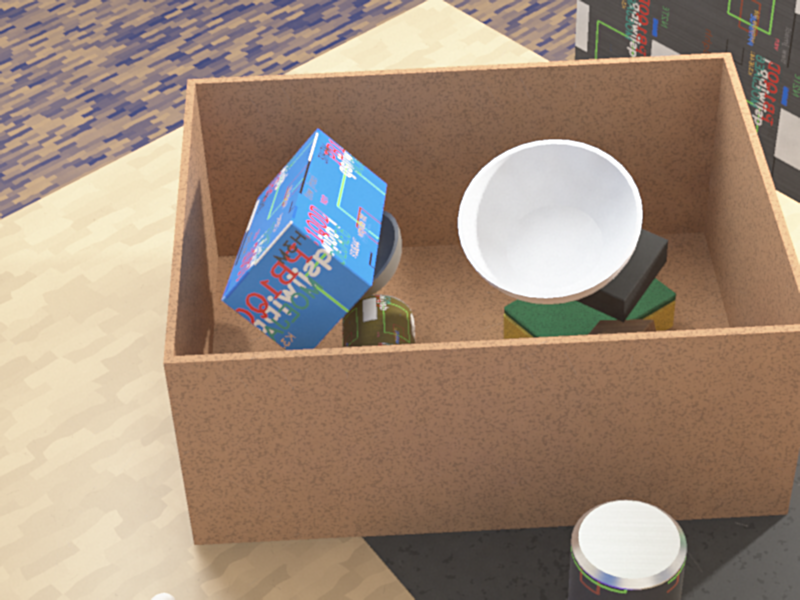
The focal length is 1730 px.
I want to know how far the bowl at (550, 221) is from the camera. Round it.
1.19 m
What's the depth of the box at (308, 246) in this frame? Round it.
1.06 m
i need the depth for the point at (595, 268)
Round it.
1.16 m
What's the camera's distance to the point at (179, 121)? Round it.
3.02 m
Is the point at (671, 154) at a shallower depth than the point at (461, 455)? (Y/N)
N
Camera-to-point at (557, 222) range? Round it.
1.19 m
